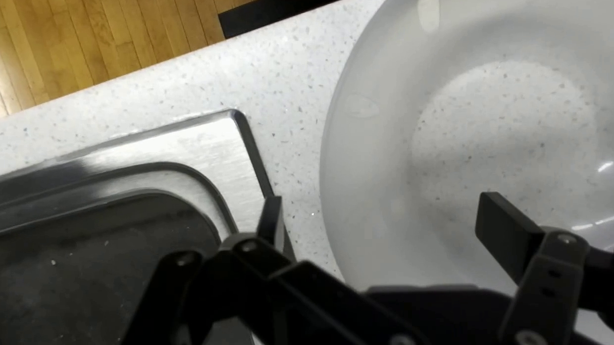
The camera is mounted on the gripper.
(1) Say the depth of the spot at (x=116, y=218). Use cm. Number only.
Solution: 28.1
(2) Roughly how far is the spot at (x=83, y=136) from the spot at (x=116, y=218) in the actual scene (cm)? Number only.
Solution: 6.6
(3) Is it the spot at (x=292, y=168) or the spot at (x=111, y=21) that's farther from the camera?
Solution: spot at (x=111, y=21)
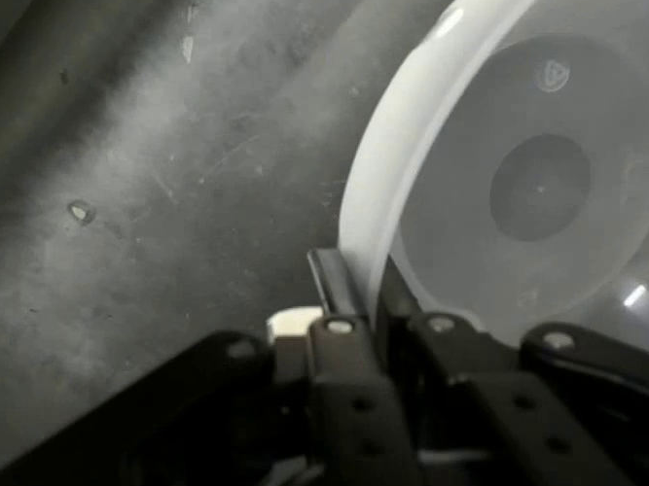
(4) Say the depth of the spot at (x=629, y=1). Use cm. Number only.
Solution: 20.5
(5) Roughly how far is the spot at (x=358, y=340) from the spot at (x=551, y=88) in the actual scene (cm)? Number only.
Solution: 13.3
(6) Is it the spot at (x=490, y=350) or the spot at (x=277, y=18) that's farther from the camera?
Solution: spot at (x=277, y=18)
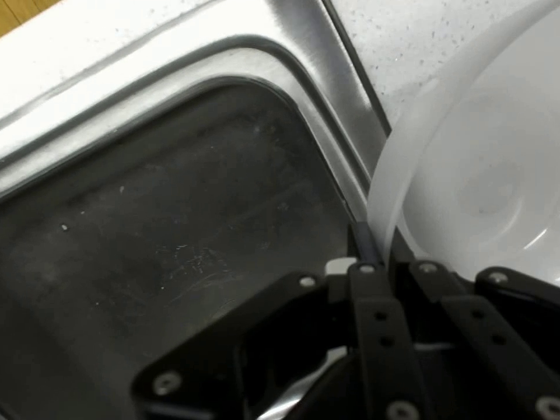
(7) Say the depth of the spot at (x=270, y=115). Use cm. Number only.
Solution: 29.9
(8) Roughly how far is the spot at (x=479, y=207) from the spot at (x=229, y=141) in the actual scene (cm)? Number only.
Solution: 17.4
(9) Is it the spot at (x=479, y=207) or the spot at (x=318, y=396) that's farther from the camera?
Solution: spot at (x=479, y=207)
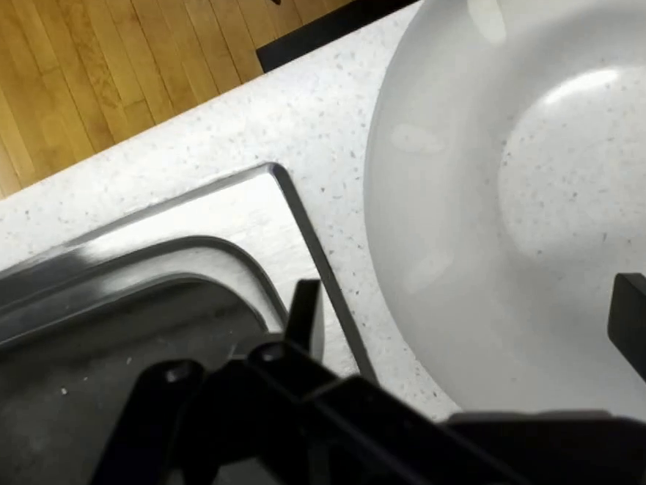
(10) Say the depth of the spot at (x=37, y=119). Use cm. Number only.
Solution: 137.8
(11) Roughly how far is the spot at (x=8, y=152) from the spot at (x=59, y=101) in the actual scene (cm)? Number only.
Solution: 19.6
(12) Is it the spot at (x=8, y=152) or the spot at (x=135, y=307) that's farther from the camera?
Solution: spot at (x=8, y=152)
